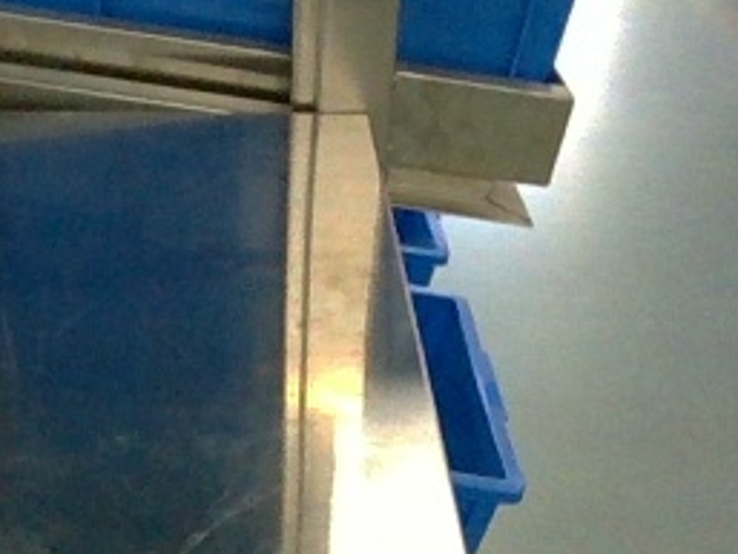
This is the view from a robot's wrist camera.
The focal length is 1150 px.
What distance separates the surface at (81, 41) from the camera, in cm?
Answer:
The surface at (81, 41) sits about 76.7cm away.
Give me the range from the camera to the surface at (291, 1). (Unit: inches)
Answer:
Around 28.4in.
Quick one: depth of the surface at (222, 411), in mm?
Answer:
Approximately 469mm.
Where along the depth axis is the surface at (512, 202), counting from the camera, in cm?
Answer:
I'd estimate 88.5cm.
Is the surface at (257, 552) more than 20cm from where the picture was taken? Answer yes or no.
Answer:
Yes.
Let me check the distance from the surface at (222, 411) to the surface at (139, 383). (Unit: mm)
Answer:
Around 40mm, point to point.
